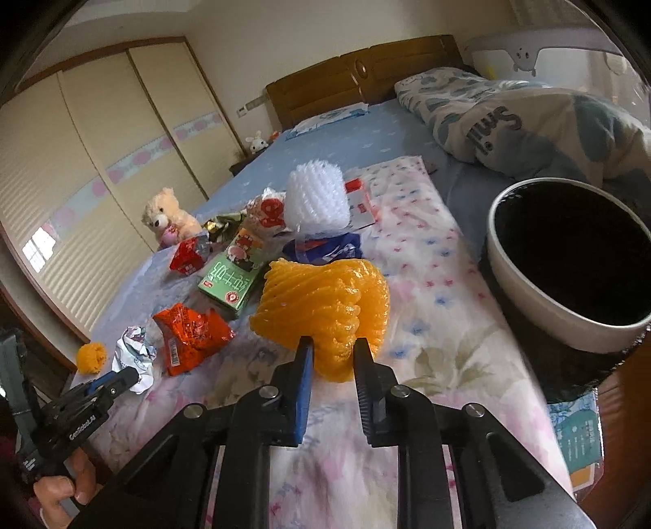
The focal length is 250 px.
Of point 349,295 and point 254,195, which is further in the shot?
point 254,195

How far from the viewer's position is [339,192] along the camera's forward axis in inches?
7.89

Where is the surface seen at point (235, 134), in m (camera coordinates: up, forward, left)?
(1.564, 2.232, 1.031)

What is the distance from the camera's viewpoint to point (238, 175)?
1316 mm

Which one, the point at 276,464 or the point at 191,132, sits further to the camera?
the point at 191,132

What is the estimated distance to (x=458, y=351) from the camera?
0.137 m

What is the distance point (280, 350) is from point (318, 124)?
186.0 centimetres

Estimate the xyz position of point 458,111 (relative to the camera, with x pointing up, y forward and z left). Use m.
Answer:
(0.484, 0.533, -0.366)

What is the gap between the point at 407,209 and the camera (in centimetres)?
27.4

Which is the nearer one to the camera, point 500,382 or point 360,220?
point 500,382

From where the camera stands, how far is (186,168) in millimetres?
1717

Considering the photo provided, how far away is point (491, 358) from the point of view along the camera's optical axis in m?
0.124

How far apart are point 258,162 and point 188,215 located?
91.4cm

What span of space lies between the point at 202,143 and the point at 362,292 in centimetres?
245.4

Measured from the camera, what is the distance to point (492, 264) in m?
0.173

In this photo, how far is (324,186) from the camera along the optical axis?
7.48 inches

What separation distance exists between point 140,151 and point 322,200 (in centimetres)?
197.9

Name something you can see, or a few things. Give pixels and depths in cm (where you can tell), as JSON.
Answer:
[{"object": "white-rimmed black trash bin", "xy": [570, 261]}, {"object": "teal booklet", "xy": [578, 440]}, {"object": "white foam net", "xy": [317, 200]}, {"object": "folded patterned quilt", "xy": [509, 118], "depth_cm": 27.7}, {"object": "orange snack bag", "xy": [189, 334], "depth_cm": 21.8}, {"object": "blue wrapper", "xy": [326, 248], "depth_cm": 20.8}]
